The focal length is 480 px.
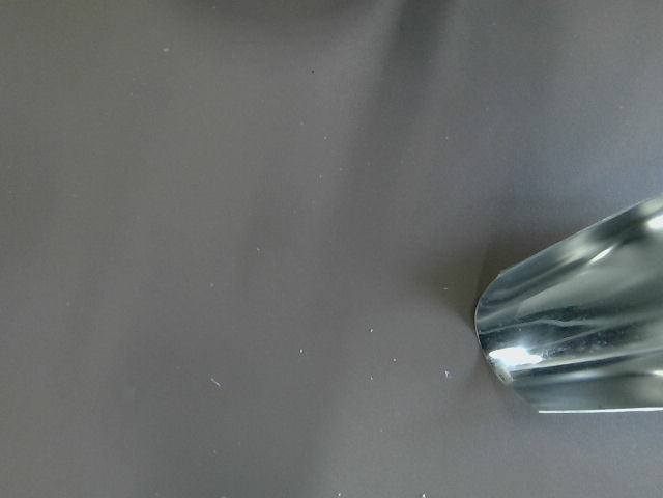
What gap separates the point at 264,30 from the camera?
0.847ft

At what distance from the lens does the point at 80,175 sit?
258 mm

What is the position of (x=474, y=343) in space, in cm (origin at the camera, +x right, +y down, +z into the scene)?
(7.5, 5.1, 25.2)

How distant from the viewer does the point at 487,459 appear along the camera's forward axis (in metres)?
0.250

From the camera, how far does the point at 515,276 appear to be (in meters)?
0.242

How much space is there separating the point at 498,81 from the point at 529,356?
0.144 metres

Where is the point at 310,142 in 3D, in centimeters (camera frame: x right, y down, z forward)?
(-1.2, -5.6, 25.6)

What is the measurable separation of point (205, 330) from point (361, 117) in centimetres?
14.0

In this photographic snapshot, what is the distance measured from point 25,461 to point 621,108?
369 millimetres

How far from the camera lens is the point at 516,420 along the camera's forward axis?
0.821 ft

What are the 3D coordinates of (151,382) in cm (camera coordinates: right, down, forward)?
(-9.6, 7.2, 25.4)

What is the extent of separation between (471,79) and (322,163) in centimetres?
9.1

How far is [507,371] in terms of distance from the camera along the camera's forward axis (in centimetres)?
24.6

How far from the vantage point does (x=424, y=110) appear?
0.255 metres

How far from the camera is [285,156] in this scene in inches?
10.08

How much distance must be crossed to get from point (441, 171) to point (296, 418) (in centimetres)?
15.1

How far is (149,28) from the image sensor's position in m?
0.259
